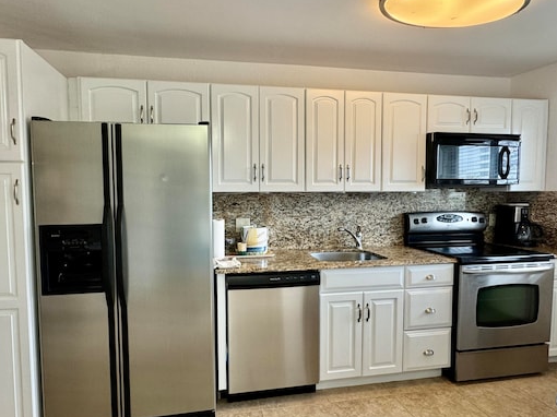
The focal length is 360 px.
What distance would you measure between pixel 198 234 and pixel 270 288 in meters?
0.64

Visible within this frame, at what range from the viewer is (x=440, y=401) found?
2.54 metres

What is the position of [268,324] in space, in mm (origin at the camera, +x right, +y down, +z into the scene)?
(-73, 775, 2420)

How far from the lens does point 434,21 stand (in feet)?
6.41

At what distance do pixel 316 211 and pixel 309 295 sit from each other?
3.00 feet

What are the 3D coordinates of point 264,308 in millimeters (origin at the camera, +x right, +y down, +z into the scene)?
(-94, 663, 2407)

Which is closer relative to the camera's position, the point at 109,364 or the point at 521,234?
the point at 109,364

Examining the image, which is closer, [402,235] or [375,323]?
[375,323]

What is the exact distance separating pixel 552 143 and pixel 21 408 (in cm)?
433

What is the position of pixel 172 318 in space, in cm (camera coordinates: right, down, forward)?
(-63, 64, 210)

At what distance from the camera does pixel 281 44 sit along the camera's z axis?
2.63 m

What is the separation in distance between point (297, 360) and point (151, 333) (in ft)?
3.32

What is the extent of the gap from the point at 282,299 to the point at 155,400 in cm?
97

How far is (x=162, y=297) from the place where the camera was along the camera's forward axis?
207cm

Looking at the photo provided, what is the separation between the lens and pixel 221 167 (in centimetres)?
270

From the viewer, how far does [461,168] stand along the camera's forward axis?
3046 millimetres

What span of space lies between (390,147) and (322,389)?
6.29 feet

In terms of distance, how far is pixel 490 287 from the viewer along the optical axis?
277cm

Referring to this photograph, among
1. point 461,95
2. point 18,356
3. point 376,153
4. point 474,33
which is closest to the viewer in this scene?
point 18,356

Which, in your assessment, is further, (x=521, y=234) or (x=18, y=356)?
(x=521, y=234)

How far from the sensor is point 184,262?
2088 millimetres

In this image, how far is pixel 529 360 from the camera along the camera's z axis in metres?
2.88

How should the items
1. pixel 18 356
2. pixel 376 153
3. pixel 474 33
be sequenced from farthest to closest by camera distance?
pixel 376 153 → pixel 474 33 → pixel 18 356
